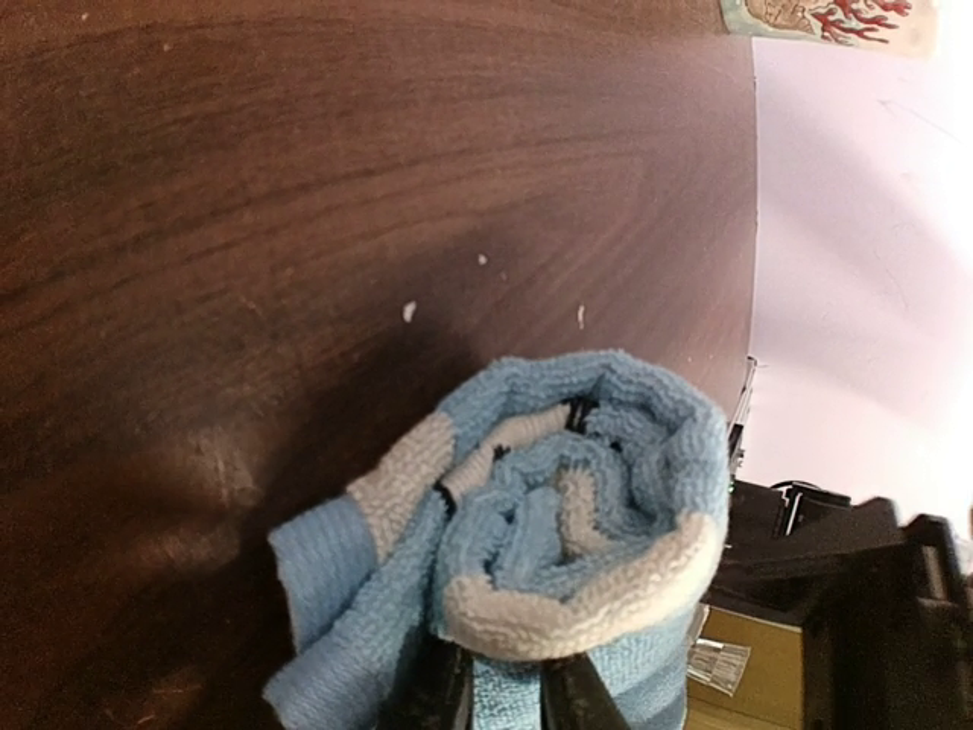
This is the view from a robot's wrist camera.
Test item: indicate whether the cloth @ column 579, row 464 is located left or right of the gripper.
Right
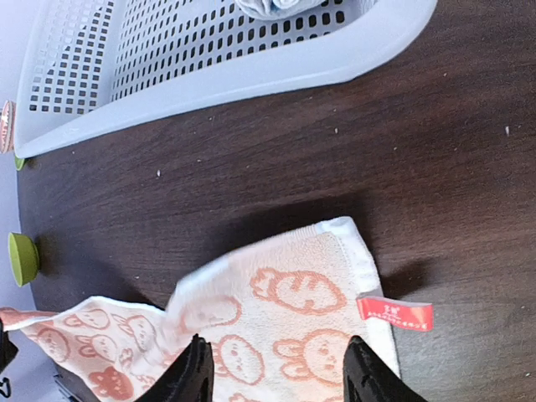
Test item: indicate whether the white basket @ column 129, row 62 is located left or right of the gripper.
Left
